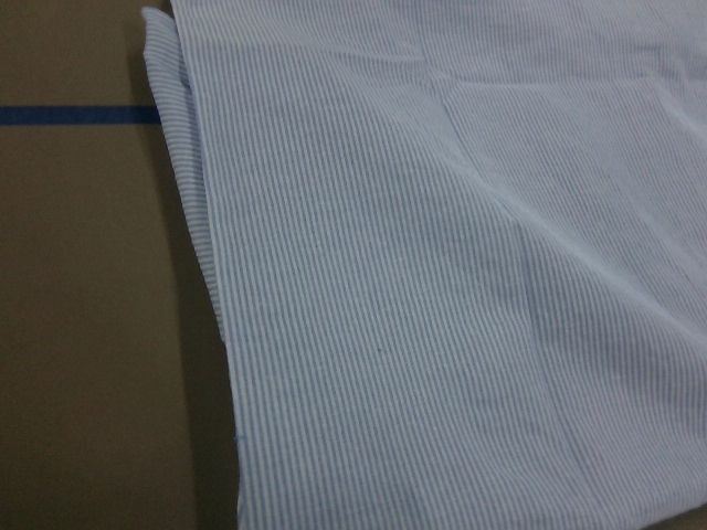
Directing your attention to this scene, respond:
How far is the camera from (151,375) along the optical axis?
18.9 centimetres

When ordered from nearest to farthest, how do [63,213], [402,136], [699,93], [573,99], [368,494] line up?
[368,494] < [63,213] < [402,136] < [573,99] < [699,93]

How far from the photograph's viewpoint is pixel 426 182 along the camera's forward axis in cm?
22.8

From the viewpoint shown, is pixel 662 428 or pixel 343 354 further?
pixel 662 428

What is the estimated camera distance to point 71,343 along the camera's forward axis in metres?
0.19

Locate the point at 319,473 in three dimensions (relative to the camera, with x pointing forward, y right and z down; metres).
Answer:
(0.175, -0.012, 0.070)

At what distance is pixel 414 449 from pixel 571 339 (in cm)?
8.7

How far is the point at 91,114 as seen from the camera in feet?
0.73

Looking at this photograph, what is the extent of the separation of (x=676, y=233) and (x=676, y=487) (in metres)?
0.14

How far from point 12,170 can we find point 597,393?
25.5 centimetres

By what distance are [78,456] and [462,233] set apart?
168 mm

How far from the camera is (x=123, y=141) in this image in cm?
22.0

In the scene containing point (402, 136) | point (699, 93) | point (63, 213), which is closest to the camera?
point (63, 213)

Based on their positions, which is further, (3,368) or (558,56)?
(558,56)

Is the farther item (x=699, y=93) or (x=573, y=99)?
(x=699, y=93)

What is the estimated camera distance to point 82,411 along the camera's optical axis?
17.9 centimetres

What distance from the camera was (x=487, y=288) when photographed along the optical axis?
219 millimetres

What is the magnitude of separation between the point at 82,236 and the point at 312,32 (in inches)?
5.72

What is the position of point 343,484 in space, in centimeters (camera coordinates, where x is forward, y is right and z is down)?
(17.5, -0.4, 7.4)

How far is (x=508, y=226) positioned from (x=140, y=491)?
178mm

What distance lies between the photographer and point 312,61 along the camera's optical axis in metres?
0.24

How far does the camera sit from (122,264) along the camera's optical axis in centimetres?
20.1

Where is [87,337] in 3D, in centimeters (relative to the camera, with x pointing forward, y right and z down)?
(18.8, -9.8, 2.5)
